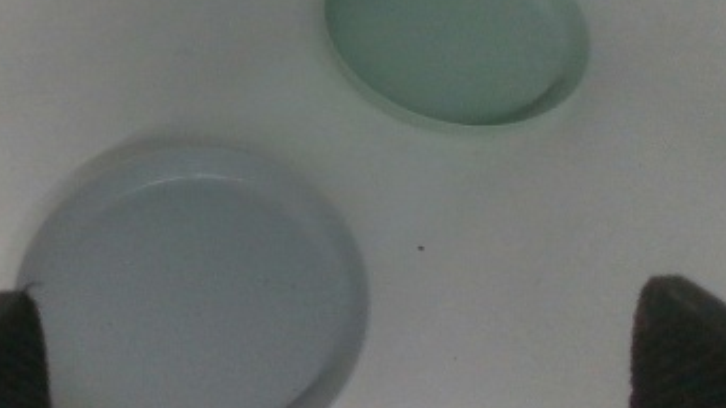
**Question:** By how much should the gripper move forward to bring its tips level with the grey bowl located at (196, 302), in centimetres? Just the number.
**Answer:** 35.2

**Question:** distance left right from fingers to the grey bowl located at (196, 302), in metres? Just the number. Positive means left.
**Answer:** 0.064

